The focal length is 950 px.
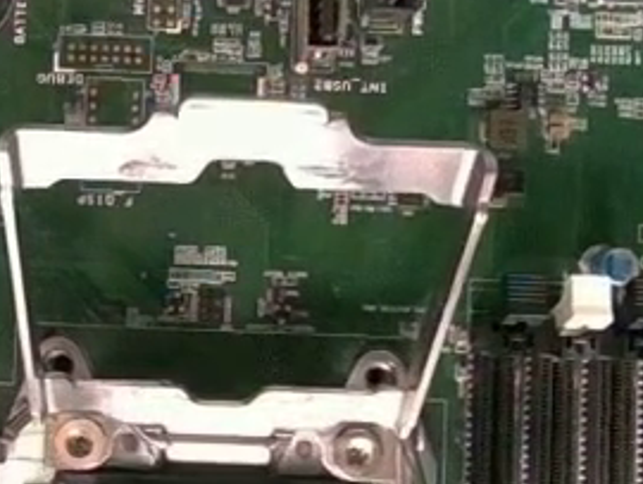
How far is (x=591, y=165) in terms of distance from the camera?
0.18 meters

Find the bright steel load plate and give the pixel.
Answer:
(239,165)

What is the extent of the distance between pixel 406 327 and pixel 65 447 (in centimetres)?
6.2

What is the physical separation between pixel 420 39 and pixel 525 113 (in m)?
0.02

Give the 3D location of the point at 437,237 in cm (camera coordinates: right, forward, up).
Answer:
(2.0, 17.2, 0.1)

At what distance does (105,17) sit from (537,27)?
0.08 meters

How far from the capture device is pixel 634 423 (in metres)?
0.17

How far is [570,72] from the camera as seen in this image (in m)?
0.18

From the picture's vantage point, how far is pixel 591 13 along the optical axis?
0.18 meters

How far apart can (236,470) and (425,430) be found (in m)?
0.03

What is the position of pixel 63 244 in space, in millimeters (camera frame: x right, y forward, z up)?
(-45, 161, 0)

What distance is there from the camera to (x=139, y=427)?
0.16 metres

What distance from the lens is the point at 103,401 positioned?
158mm

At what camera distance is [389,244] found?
0.559 feet

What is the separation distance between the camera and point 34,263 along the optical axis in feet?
0.53
